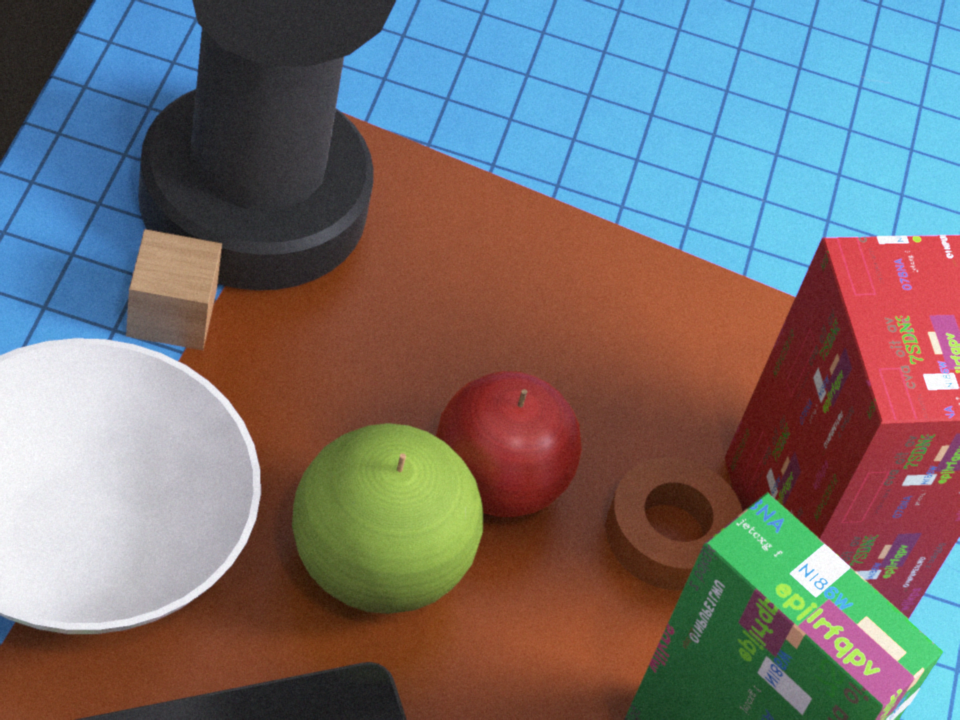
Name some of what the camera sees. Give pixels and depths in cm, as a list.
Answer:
- cube [173,289]: 102.5 cm

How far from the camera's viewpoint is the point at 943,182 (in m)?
1.198

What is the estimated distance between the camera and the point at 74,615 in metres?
0.947

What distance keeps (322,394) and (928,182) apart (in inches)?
14.25

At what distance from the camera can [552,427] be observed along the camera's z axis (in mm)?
987

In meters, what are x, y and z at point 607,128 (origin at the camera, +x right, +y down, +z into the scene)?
(0.067, -0.121, 1.182)

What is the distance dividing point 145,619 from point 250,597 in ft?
0.251

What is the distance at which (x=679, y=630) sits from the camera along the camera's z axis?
0.882 meters

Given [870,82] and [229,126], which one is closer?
[229,126]

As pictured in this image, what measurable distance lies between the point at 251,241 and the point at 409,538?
19.3 centimetres

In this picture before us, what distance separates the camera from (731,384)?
109.2cm

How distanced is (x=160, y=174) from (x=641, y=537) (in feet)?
0.935

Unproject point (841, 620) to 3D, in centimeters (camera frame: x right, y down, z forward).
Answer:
(13.3, 9.6, 82.8)

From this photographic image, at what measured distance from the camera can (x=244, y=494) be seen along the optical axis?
0.962 meters

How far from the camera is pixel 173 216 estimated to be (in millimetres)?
1055

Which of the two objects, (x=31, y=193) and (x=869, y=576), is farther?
(x=31, y=193)

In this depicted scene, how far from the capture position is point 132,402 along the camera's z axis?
3.277 feet

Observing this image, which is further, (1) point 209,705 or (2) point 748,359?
(2) point 748,359
